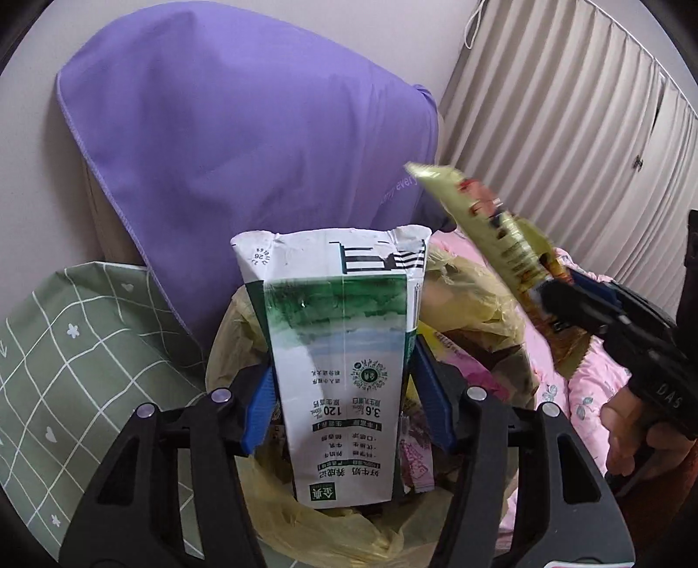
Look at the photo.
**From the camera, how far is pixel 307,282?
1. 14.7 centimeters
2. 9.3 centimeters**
2

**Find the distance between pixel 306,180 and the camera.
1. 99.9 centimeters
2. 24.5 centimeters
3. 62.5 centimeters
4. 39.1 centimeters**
2

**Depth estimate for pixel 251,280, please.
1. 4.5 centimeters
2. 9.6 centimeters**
2

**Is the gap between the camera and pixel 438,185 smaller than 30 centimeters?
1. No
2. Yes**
2

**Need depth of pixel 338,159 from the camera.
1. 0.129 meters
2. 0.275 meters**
2

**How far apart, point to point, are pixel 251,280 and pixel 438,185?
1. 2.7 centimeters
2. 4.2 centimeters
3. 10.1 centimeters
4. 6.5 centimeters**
3

